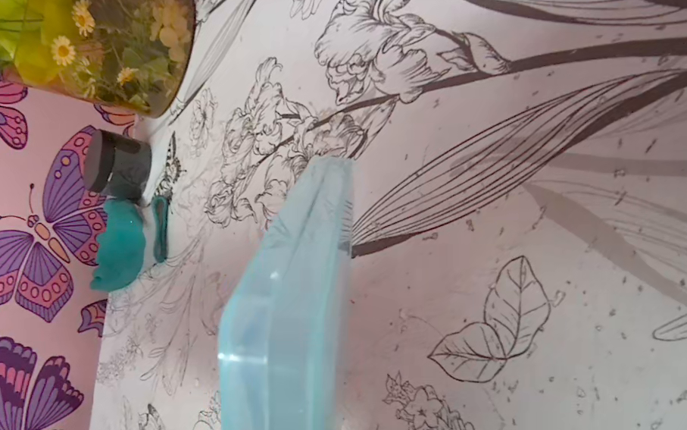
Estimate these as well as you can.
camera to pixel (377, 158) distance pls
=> Looks like 32 centimetres.
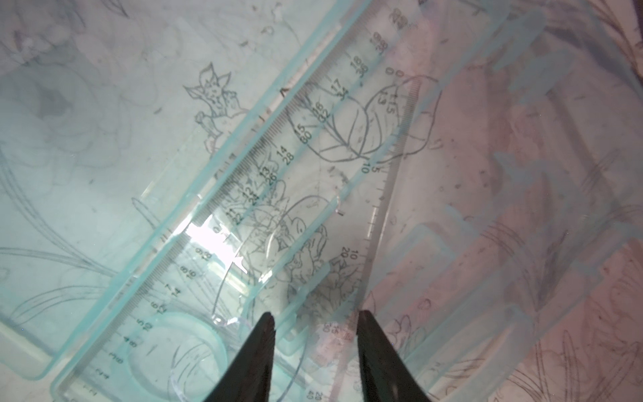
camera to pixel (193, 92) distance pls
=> Looks like 9 centimetres.
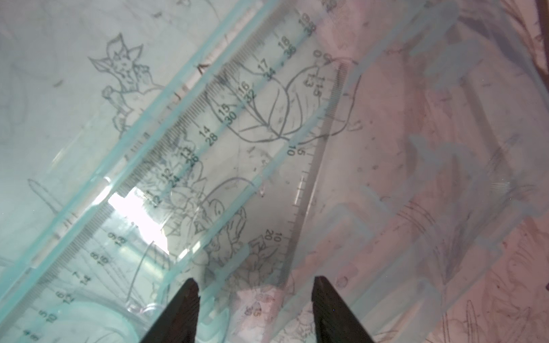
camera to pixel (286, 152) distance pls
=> Looks like 10 centimetres.
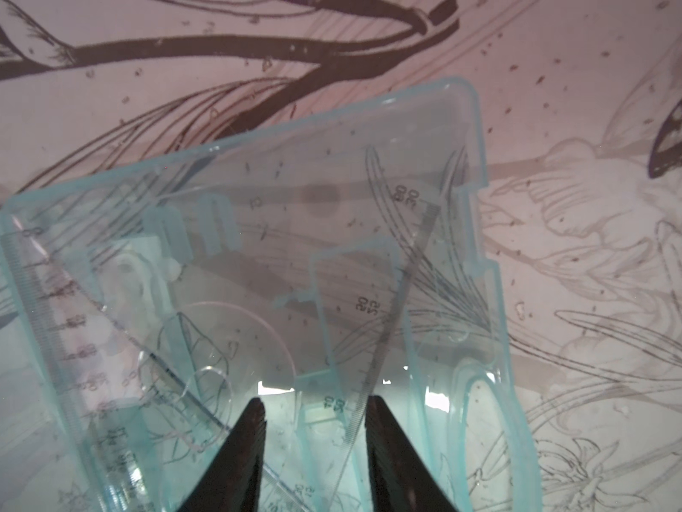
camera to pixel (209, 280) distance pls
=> Looks like 10 centimetres.
